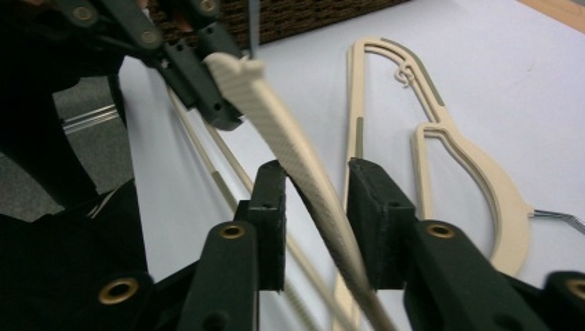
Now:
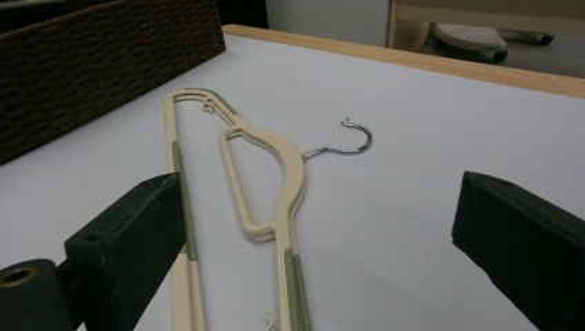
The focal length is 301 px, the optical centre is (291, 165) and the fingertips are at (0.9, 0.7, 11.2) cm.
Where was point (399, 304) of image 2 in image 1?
out of view
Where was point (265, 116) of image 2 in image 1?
[479, 122]
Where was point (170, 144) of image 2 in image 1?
[354, 119]
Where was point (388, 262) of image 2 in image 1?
out of view
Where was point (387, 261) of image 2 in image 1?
out of view
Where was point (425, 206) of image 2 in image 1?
out of view
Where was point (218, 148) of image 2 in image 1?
[409, 146]
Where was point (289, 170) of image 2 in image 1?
[506, 227]
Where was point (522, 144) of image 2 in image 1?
out of view
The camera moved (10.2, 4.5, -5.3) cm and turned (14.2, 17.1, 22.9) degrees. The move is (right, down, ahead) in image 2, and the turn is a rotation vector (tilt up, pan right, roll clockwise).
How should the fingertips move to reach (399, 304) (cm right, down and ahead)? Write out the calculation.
Match in image 1: out of view, so can't triangulate
Estimated depth ≈ 18.9 cm
Right of the camera = (x - centre x) * depth / focal length = (399 - 291) * 18.9 / 301 = 6.8 cm
Down from the camera = (y - centre y) * depth / focal length = (304 - 165) * 18.9 / 301 = 8.7 cm
From the fingertips = (right, down, depth) - fingertips = (6.8, 8.7, 18.9) - (0.9, 0.7, 11.2) = (5.9, 8.0, 7.7) cm
Between the fingers? no
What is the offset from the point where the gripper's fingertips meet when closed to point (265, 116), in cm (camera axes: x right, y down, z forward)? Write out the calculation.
Match in image 1: (479, 122)
Lens distortion: small
Without the rotation = (479, 122) rotated by (-14.2, -17.1, -22.9) degrees = (357, 152)
Disparity in x = 357 - 265 = 92 px
Pixels from centre = 357 - 291 = 66 px
Depth = (focal length * move right - pixels from centre * move ahead) / disparity = (301 * 10.2 - 66 * (-5.3)) / 92 = (3070.2 - (-349.8)) / 92 = 3420 / 92 = 37.2 cm
Right of the camera = (x - centre x) * depth / focal length = (265 - 291) * 37.2 / 301 = -3.2 cm
Down from the camera = (y - centre y) * depth / focal length = (116 - 165) * 37.2 / 301 = -6.1 cm
From the fingertips = (right, down, depth) - fingertips = (-3.2, -6.1, 37.2) - (0.9, 0.7, 11.2) = (-4.1, -6.8, 26.0) cm
Between the fingers? no
